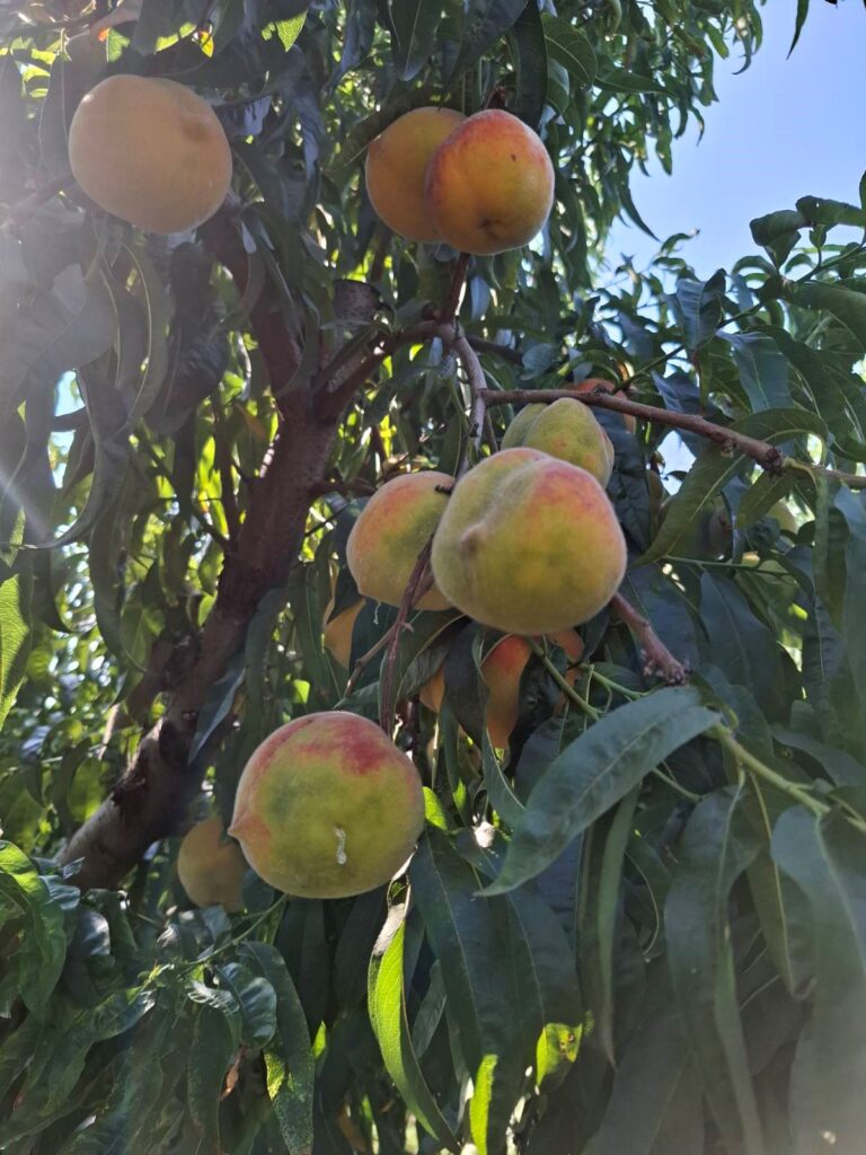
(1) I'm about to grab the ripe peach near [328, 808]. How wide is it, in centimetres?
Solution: 7.5 cm
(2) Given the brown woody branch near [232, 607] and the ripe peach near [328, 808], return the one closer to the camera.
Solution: the ripe peach
